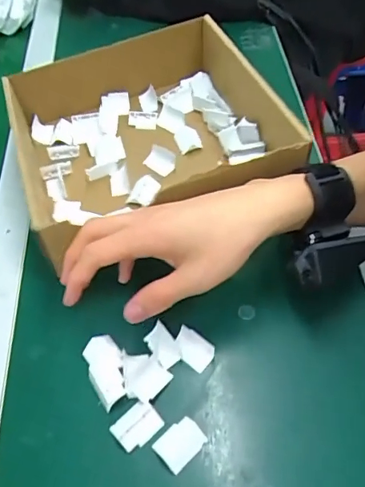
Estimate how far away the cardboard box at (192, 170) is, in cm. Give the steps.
Opposite edges: (29, 221), (287, 106)
Real size ≈ 28.4 cm
Size in the image = √((287 - 29)² + (221 - 106)²) = 282 px
Focal length ≈ 470 px
Distance from the camera = focal length × real size / size in the image = 470 × 28.4 / 282 = 47.3 cm
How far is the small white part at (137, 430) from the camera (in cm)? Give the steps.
Opposite edges: (118, 443), (155, 410)
Real size ≈ 3.6 cm
Size in the image = √((155 - 118)² + (443 - 410)²) = 50 px
Distance from the camera = focal length × real size / size in the image = 470 × 3.6 / 50 = 33.8 cm
